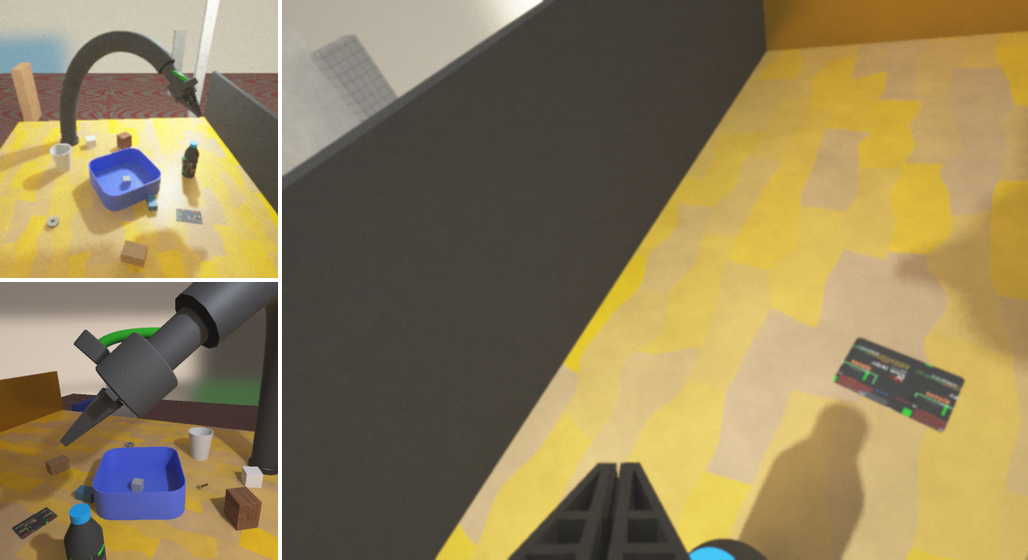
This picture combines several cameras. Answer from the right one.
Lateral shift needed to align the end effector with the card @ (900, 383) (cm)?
I need to move sideways to line up with the card @ (900, 383), and the move is 21.0 cm right.
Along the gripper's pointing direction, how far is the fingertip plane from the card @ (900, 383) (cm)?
The forward distance from the fingertips along the gripper's pointing direction to the card @ (900, 383) is 25.9 cm.
